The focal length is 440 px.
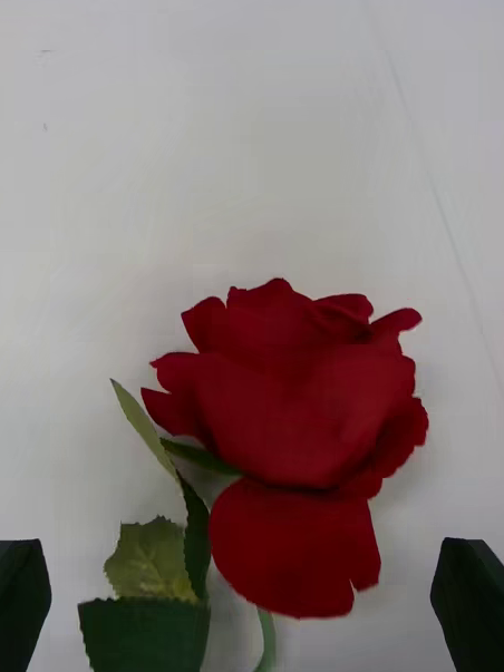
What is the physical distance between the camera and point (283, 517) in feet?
0.406

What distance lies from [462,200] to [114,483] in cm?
19.3

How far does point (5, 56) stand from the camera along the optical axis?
0.663 ft

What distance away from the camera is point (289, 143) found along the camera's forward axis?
201 mm

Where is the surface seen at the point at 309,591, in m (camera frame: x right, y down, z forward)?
(0.016, 0.069, 0.118)

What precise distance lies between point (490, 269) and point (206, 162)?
0.134 meters

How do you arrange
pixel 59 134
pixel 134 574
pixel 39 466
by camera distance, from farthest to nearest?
pixel 59 134, pixel 39 466, pixel 134 574

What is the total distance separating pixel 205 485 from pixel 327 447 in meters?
0.066

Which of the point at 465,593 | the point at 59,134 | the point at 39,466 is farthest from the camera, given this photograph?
the point at 59,134

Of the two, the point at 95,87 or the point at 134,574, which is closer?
the point at 134,574

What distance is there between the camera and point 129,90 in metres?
0.202

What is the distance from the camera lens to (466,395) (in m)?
0.181

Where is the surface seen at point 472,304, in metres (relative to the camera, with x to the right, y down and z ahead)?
(0.095, -0.013, 0.189)

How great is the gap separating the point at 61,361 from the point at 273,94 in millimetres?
155

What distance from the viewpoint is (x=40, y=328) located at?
17.7 cm

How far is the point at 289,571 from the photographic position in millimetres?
119

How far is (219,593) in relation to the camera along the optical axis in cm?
16.0

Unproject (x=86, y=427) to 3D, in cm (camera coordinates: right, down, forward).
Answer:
(-6.5, 3.6, 17.0)

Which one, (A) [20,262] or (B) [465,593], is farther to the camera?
(A) [20,262]

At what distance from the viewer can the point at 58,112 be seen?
198 mm

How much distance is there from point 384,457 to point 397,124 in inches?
6.23

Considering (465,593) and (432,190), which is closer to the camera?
(465,593)

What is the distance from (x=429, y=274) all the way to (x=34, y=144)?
0.185 m
